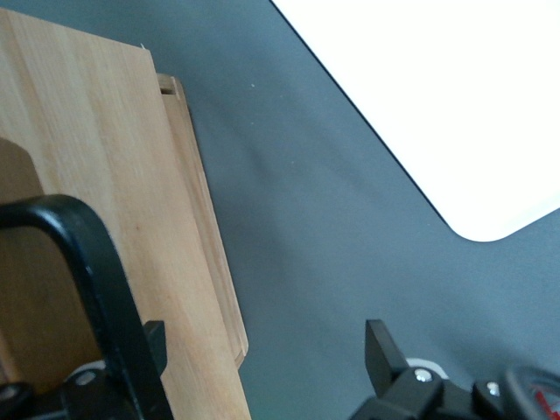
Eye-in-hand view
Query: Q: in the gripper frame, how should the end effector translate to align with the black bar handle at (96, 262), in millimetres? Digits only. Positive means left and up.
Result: [+42, +46]
